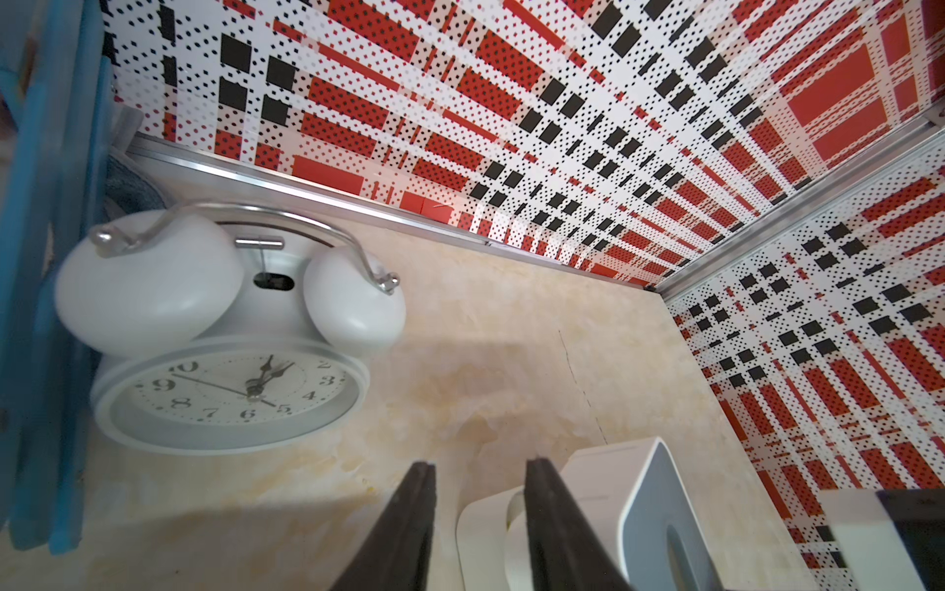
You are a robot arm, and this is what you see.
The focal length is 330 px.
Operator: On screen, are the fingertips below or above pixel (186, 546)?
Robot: Above
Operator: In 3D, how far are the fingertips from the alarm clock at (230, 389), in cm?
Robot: Around 12.0 cm
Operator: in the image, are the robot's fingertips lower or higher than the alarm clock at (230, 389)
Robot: Lower
